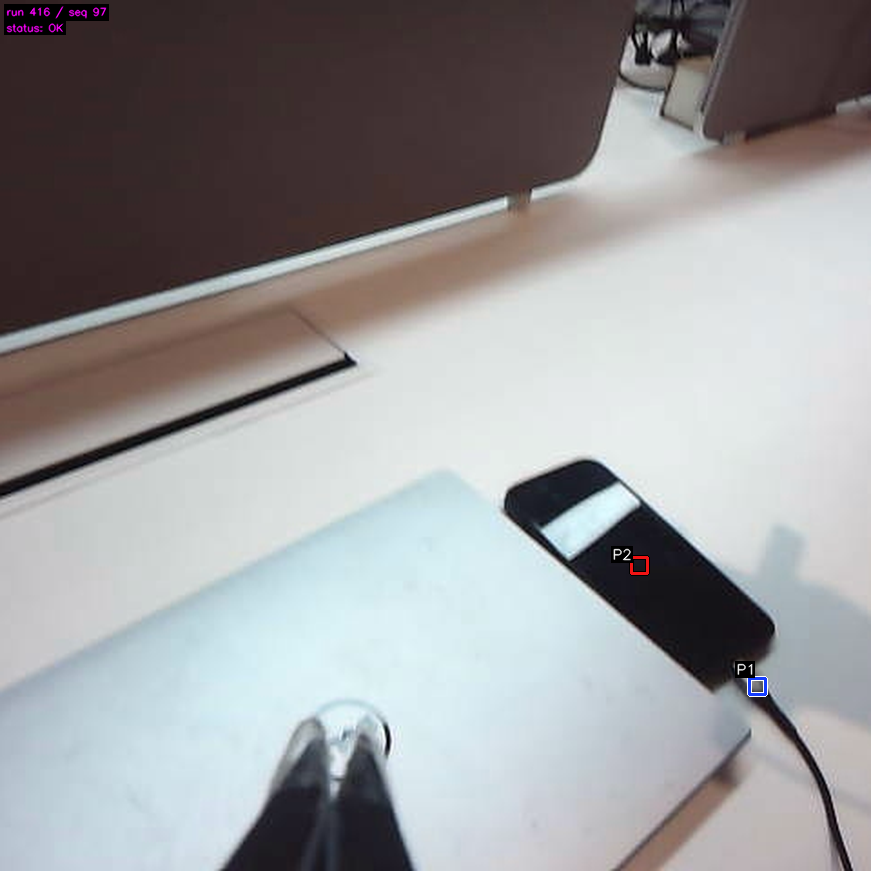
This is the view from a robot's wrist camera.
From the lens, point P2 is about 48.4 cm away.
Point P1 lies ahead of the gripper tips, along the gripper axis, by 25.7 cm.
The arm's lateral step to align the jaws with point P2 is 13.6 cm to the right.
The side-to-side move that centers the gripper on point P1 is 18.7 cm to the right.
